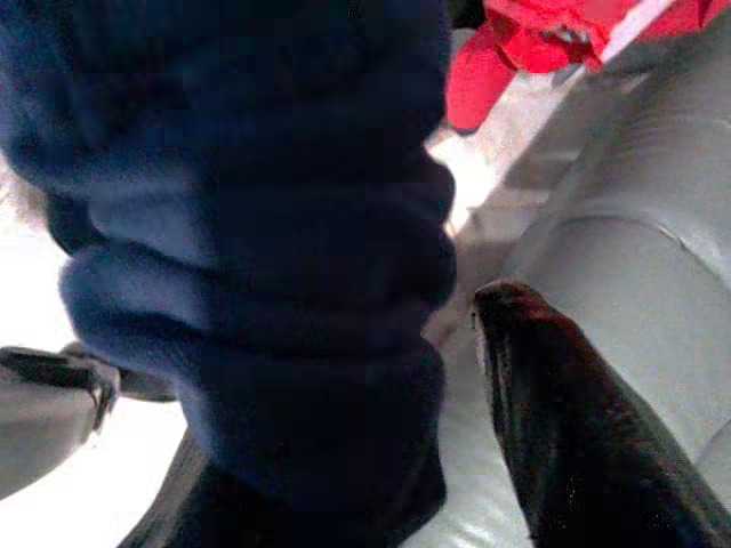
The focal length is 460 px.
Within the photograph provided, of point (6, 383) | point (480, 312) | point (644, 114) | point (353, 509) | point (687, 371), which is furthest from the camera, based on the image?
point (644, 114)

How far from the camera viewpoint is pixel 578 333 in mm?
75

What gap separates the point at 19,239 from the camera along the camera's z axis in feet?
2.083

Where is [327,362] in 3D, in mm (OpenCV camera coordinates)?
(-5, 13, 63)

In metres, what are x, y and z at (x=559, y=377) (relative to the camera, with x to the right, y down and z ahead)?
(0.028, 0.016, 0.066)

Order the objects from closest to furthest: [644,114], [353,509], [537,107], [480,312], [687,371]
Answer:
[353,509] < [480,312] < [687,371] < [644,114] < [537,107]

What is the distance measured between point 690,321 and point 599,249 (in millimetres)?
95

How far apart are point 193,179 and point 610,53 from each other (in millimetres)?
519

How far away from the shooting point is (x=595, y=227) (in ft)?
1.468

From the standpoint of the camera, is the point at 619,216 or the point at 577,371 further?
the point at 619,216

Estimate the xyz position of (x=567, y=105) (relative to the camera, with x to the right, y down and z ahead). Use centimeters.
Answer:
(36.6, -29.8, 83.5)

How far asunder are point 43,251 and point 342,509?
0.732 metres

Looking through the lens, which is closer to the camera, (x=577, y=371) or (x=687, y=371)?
(x=577, y=371)

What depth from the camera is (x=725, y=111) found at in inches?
17.86

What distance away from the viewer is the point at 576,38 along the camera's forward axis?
17.78 inches

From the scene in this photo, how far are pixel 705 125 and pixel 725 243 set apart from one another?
12.7cm

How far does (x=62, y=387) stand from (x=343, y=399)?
0.377 meters

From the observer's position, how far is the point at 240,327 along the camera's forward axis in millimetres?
61

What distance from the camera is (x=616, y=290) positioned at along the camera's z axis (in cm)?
39.7

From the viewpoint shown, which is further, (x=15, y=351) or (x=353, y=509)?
(x=15, y=351)

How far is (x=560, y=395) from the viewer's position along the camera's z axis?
0.210 ft

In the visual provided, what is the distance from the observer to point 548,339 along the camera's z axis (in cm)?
7.2

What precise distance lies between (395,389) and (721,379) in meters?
0.460
